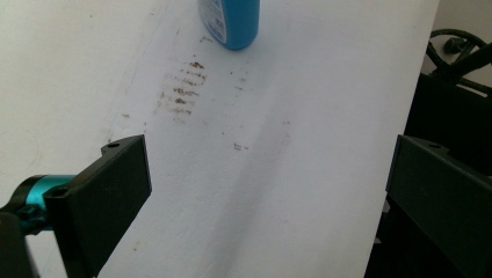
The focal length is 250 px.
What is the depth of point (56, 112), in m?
0.27
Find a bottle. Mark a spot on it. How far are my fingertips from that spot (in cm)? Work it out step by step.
Where the fingertips would meet: at (267, 155), depth ≈ 11.4 cm
Bottle: at (230, 15), depth ≈ 22.7 cm
Forward = object depth - fingertip depth = 22.7 - 11.4 = 11.3 cm
Right of the fingertips ≈ -2.4 cm
Down from the fingertips ≈ -11.9 cm
Straight-line distance = √(forward² + right² + down²) = √(11.3² + (-2.4)² + (-11.9)²) = 16.6 cm
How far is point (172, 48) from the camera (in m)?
0.29
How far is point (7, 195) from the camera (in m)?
0.26
